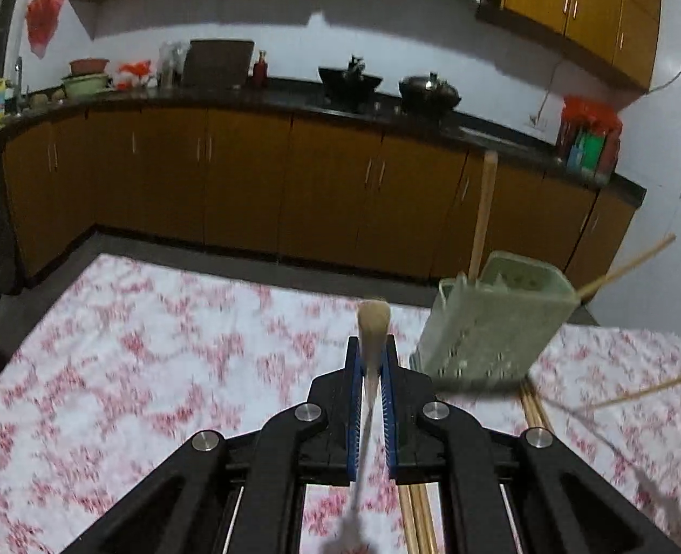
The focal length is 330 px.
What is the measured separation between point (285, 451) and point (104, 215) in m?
1.97

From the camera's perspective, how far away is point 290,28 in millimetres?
1467

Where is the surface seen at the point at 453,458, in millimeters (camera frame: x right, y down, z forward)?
(24, 40, 62)

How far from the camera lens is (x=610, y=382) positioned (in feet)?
1.18

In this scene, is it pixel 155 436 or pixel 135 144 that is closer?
pixel 155 436

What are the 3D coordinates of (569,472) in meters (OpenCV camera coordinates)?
(0.048, 0.043, 0.050)

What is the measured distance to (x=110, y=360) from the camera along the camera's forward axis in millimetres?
280

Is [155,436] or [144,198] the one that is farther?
[144,198]

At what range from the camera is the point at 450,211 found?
1440mm

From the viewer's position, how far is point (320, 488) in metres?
0.23

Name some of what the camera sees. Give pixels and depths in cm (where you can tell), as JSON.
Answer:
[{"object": "pale green perforated utensil holder", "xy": [491, 328], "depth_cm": 27.8}, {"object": "dark counter", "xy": [265, 101], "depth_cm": 125.3}, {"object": "wooden-handled utensil", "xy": [374, 328]}]

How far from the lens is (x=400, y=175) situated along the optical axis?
1.36 m

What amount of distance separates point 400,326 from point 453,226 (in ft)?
3.91

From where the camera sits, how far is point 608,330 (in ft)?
1.57

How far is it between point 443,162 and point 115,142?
1.58m

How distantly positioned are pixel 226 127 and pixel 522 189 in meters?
1.37

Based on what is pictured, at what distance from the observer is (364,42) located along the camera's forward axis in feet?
4.93

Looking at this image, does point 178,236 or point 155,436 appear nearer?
point 155,436
